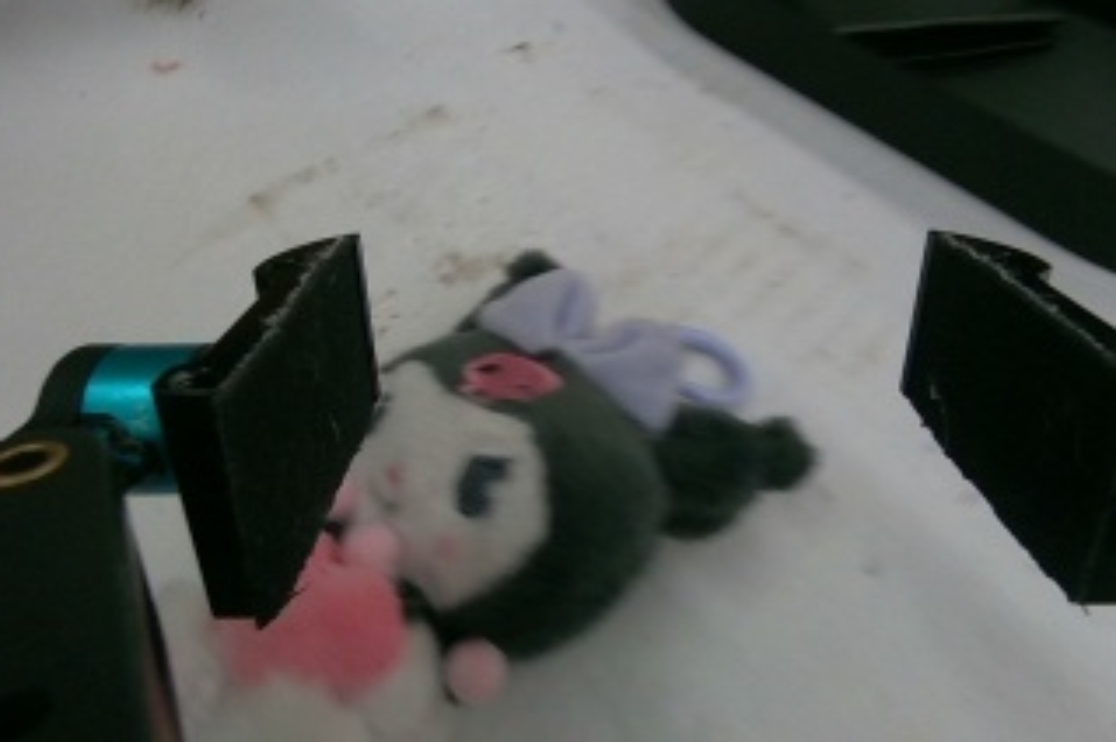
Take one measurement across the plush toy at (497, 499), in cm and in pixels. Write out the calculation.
True size ≈ 12.8 cm
Edges: (282, 674), (700, 335)
Size in the image = √((700 - 282)² + (674 - 335)²) = 538 px
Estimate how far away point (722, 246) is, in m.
0.234
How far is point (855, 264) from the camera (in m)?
0.230
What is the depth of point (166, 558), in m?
0.172
